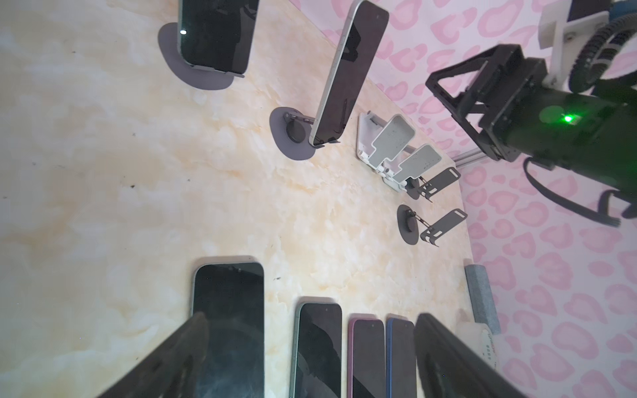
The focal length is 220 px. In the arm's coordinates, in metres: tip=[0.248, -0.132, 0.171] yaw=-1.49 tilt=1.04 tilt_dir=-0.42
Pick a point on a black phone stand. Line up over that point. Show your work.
Black phone stand: at (408, 217)
Spot straight below the gripper: (204, 308)
Offset right in the image ~ 0.394 m
Offset up in the image ~ 0.159 m
Image right, in the arm's axes = (cos(yaw), sin(yaw)) = (cos(-1.49), sin(-1.49)) = (0.081, -0.997)
Image up, in the arm's axes = (-sin(yaw), cos(yaw)) = (0.997, 0.081)
Move = offset right * image right + offset up * image up = 0.394 * (0.081, -0.997) + 0.159 * (0.997, 0.081) = (0.190, -0.380) m
New position = tip + move = (0.248, -0.132) + (0.190, -0.380) = (0.438, -0.512) m
Length of the move = sqrt(0.190**2 + (-0.380)**2) = 0.425 m
Already lined up (within 0.02 m)? 0.425 >= 0.02, so no
